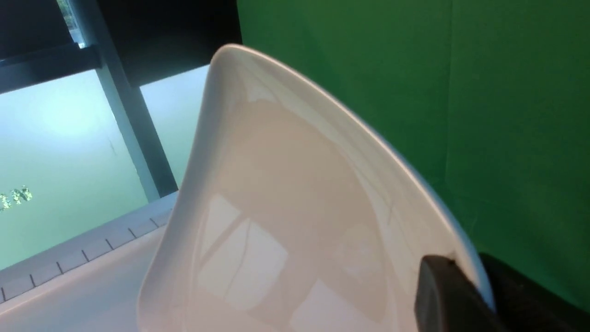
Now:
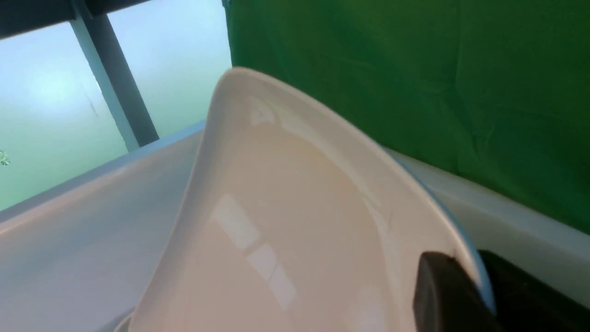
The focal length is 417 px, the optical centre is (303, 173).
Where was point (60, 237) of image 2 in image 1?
[104, 292]
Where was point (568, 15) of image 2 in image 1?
[529, 143]
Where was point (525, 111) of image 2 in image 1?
[500, 208]
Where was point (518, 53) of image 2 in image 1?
[493, 164]
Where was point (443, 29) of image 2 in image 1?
[434, 137]
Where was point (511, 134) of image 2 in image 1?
[490, 224]
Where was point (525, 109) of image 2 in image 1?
[500, 206]
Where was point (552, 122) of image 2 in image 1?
[521, 219]
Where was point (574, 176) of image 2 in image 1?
[540, 263]
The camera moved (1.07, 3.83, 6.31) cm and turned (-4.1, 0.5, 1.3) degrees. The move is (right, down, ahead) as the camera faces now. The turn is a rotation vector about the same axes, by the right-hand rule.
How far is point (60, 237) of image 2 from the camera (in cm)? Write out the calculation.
In image 1: (104, 292)
Lens distortion: small
Without the rotation = (104, 292) rotated by (4.1, -0.5, -1.3) degrees = (106, 265)
Disparity in x = 106 - 60 = 46 px
Pixels from centre = 106 - 303 = -197 px
Depth = (focal length * move right - pixels from centre * move ahead) / disparity = (417 * 1.07 - (-197) * 6.31) / 46 = (446.19 - (-1243.07)) / 46 = 1689.26 / 46 = 36.7 cm
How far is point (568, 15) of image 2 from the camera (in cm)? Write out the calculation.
In image 1: (529, 143)
Lens distortion: small
Without the rotation = (529, 143) rotated by (4.1, -0.5, -1.3) degrees = (525, 108)
Disparity in y = 108 - 15 = 93 px
Pixels from centre = 108 - 173 = -65 px
Depth = (focal length * move down - pixels from centre * move ahead) / disparity = (417 * 3.83 - (-65) * 6.31) / 93 = (1597.11 - (-410.15)) / 93 = 2007.26 / 93 = 21.6 cm
